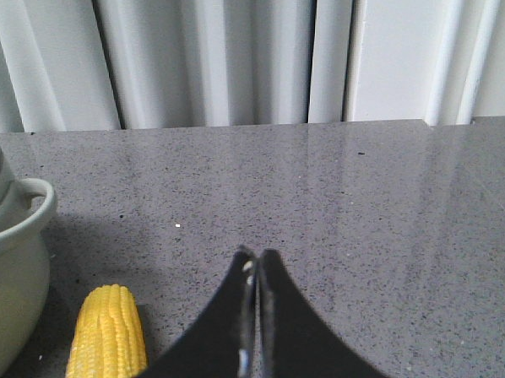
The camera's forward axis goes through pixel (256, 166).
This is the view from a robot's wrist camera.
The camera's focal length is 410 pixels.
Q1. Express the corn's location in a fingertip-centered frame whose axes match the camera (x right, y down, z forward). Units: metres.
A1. [-0.093, 0.081, 0.141]

